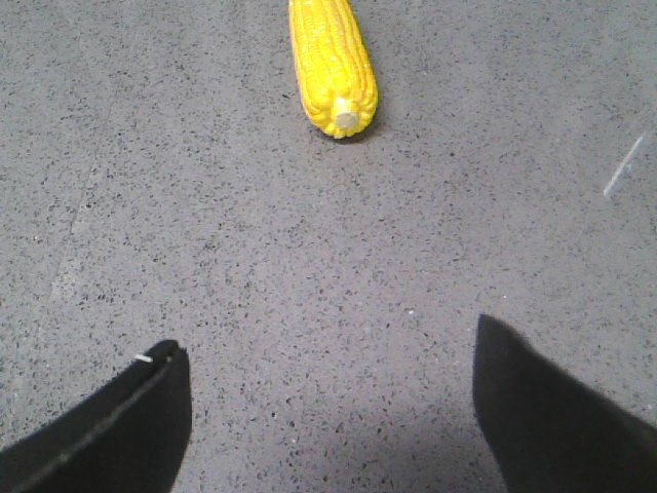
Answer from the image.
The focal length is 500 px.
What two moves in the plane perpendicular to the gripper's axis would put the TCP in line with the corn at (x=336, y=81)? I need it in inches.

Right by 0.1 inches; up by 1.9 inches.

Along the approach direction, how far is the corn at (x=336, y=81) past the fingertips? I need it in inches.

9.1 inches.

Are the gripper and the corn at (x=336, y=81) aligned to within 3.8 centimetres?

No.

